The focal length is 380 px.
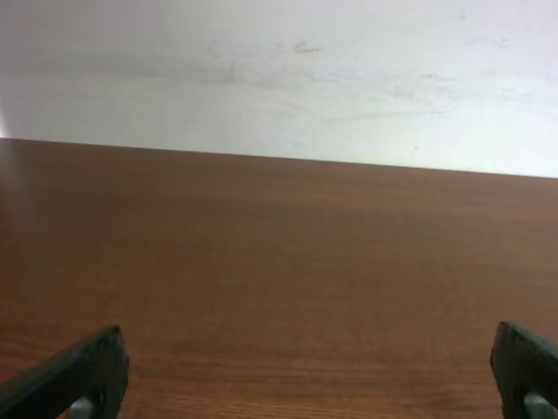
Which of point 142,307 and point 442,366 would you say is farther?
point 142,307

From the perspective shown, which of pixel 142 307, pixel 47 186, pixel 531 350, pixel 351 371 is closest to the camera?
pixel 531 350

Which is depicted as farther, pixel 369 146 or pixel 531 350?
pixel 369 146

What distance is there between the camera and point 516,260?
399mm

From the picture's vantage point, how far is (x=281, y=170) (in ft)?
1.943

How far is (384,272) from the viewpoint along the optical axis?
38.1 centimetres

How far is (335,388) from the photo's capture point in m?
0.270

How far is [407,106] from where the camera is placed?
1.847ft

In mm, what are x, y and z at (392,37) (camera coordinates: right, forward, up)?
(160, 519, 242)

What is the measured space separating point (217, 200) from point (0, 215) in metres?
0.249

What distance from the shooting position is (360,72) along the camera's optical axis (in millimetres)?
549

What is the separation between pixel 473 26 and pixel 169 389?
561 millimetres

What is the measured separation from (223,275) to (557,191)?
1.706 ft

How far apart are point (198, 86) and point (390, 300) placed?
434 mm

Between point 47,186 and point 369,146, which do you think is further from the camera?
point 369,146

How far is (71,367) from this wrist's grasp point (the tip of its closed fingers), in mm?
52

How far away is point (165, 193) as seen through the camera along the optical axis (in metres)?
0.523

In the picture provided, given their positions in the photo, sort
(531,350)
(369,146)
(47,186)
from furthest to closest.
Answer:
(369,146)
(47,186)
(531,350)

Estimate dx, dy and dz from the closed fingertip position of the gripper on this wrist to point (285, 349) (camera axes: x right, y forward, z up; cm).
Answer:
(-0.2, 20.5, -7.7)

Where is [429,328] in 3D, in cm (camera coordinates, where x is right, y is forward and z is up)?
(13.1, 31.7, -10.4)

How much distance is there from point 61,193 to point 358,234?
39.0cm

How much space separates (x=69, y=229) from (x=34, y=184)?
0.481 ft

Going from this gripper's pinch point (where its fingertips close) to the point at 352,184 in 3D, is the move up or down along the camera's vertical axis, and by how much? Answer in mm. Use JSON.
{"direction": "up", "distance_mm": 71}

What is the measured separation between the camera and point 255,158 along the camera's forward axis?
0.631 meters

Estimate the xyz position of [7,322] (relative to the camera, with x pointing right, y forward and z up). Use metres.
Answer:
(-0.220, 0.326, -0.093)

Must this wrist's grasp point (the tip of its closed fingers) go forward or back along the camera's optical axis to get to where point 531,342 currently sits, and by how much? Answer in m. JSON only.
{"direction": "back", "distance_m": 0.020}

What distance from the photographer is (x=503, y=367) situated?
0.279 ft
